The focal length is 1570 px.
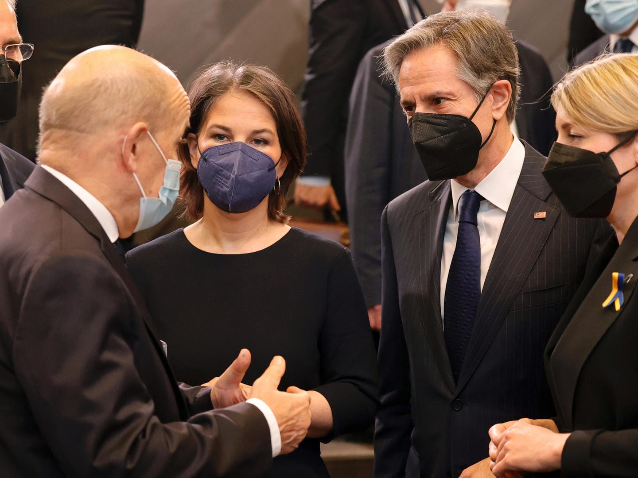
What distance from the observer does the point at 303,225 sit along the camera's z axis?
8.59 m

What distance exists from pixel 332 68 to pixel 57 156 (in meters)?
5.11

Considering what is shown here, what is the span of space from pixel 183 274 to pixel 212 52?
3.76 meters

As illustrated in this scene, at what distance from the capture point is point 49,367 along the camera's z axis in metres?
3.00

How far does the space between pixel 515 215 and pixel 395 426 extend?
86cm

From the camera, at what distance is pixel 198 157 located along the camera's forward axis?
4841mm

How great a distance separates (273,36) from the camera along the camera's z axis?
8.41m

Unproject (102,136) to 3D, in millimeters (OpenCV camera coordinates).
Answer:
(-466, -220, 3384)

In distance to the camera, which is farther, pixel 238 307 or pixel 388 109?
pixel 388 109

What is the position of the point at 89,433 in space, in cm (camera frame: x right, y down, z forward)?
(-44, 37, 298)

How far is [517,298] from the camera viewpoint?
14.5ft

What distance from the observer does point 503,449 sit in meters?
3.90

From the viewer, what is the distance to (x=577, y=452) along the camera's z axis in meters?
3.64

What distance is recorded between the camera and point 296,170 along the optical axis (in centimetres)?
511

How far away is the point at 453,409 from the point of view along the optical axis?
14.8ft

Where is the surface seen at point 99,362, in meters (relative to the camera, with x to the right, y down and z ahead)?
(-0.42, 0.24, 3.02)

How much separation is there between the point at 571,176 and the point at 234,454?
1.30m

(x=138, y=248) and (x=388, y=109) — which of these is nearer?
(x=138, y=248)

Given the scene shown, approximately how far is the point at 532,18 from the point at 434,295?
459 centimetres

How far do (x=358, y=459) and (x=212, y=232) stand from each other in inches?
147
